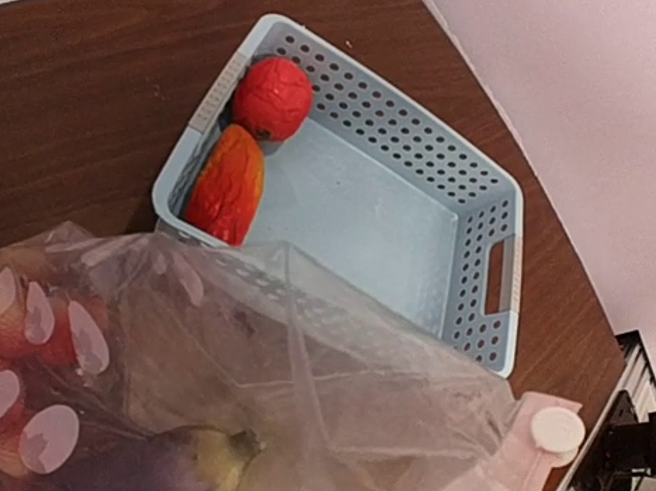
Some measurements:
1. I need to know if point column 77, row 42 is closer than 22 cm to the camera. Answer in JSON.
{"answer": false}
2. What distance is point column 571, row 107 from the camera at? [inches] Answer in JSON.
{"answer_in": 23.7}
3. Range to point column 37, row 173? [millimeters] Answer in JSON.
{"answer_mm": 299}
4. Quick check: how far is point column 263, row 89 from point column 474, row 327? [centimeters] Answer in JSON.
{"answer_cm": 26.6}
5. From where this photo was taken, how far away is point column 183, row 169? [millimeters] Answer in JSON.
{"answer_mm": 271}
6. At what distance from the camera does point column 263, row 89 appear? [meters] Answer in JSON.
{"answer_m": 0.350}
